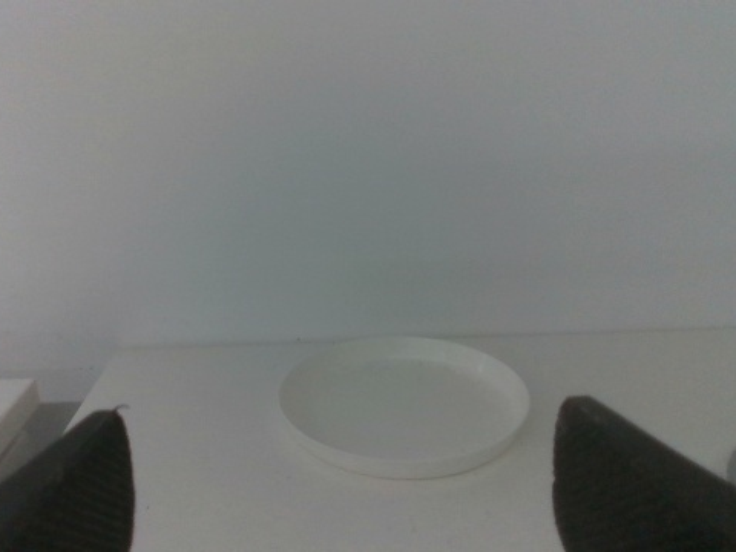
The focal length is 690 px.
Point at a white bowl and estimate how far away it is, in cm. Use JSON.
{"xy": [404, 407], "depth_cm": 53.4}
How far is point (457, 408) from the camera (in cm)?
52.8
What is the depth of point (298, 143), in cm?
59.8
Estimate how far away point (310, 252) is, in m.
0.631
